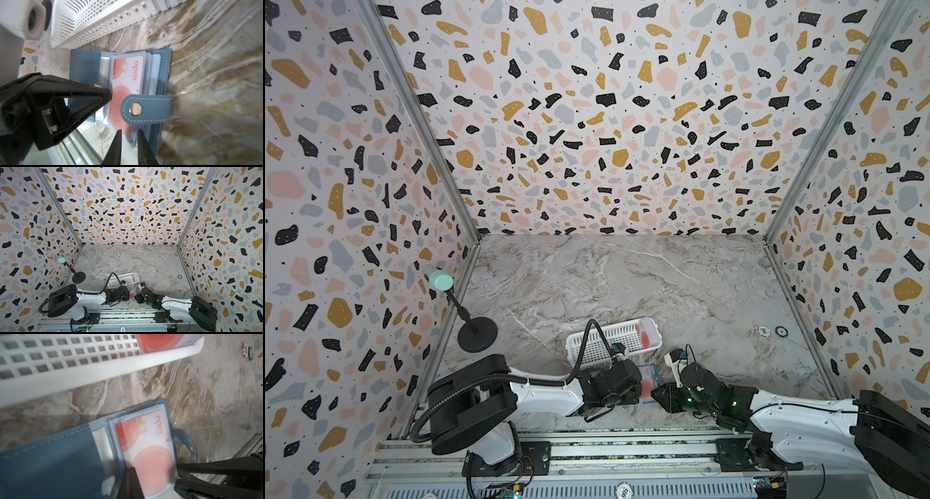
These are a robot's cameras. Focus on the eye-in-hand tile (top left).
Is my end effector aligned on the credit card at pixel (128, 77) inside 2 centimeters? nope
How much approach distance remains between the fingertips and the credit card at pixel (128, 77)? Reply in plain English. Measured along the approach axis, the fingertips are short of the credit card at pixel (128, 77) by 3.6 centimeters.
What distance is the open card holder at pixel (84, 67) from the robot's fingertips? Reply in plain English. The distance from the fingertips to the open card holder at pixel (84, 67) is 11.2 centimeters.
